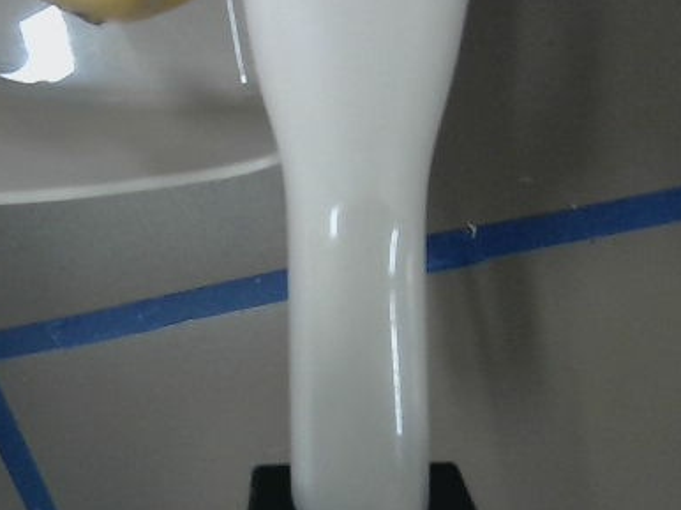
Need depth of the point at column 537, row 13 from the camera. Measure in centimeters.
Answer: 19.6 cm
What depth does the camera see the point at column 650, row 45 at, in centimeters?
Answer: 19.9 cm
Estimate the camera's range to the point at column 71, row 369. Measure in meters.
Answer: 0.245 m
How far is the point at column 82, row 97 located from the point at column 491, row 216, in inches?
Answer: 4.4 in
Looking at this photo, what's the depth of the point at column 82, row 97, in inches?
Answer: 8.1 in
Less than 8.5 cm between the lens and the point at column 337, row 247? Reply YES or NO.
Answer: NO
